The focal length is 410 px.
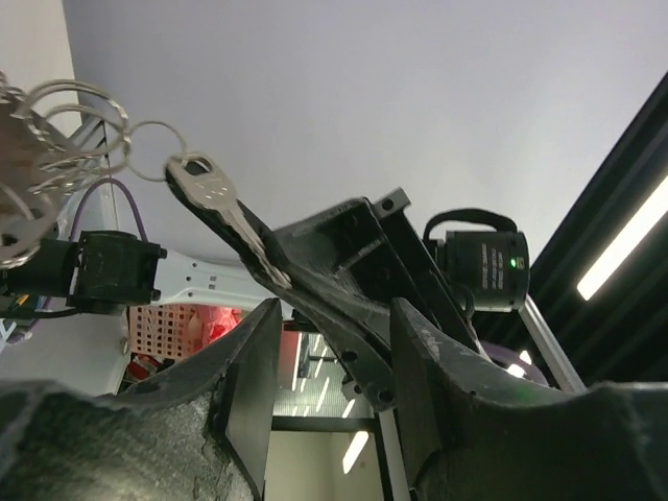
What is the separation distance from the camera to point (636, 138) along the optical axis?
4.608ft

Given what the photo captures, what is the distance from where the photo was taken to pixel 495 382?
0.072 m

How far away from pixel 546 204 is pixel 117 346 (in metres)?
0.943

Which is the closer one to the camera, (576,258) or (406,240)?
(406,240)

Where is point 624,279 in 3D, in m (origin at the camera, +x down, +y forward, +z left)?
(0.103, 1.412, -0.996)

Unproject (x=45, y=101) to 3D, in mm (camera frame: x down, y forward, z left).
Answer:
(-175, 476, 349)

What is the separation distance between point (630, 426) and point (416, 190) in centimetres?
77.4

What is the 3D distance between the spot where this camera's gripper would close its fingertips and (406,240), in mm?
80

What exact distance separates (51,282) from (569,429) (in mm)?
494

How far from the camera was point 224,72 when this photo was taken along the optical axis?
617mm

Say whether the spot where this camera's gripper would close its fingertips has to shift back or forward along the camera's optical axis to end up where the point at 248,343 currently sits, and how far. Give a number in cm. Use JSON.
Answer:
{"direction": "back", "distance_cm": 5.3}

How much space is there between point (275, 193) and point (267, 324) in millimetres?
667

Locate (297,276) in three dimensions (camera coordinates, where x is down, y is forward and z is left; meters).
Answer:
(0.009, 0.138, 0.014)

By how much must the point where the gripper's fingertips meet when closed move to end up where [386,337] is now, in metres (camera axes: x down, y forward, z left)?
(0.020, 0.034, -0.023)

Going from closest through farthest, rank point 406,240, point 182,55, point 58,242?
point 406,240 → point 58,242 → point 182,55

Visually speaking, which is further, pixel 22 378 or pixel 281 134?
pixel 281 134

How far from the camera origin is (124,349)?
2.970 ft

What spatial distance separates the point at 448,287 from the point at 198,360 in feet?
0.485

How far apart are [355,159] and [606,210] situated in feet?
4.088

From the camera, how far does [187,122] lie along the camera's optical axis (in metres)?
0.661

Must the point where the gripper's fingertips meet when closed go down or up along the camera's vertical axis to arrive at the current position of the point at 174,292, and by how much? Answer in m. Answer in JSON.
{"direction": "down", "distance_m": 0.028}

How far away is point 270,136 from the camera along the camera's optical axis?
0.690 meters

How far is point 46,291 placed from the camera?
1.380 ft

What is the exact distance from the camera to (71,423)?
37 millimetres

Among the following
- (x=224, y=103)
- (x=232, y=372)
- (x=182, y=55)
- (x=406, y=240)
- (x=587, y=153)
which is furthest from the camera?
(x=587, y=153)

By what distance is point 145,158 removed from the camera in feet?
2.278

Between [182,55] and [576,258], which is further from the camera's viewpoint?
[576,258]
